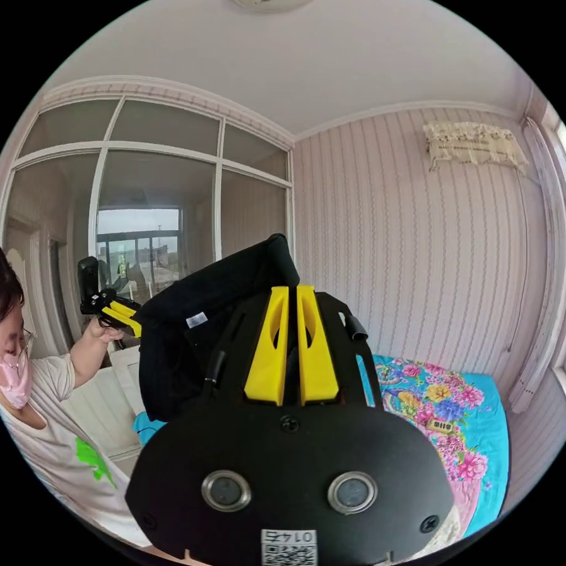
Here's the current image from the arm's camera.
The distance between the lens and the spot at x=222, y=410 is 0.047 m.
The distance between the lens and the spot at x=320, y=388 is 0.059 m.
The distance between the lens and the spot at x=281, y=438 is 0.040 m.
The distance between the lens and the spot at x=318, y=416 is 0.045 m.
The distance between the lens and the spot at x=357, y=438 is 0.038 m.
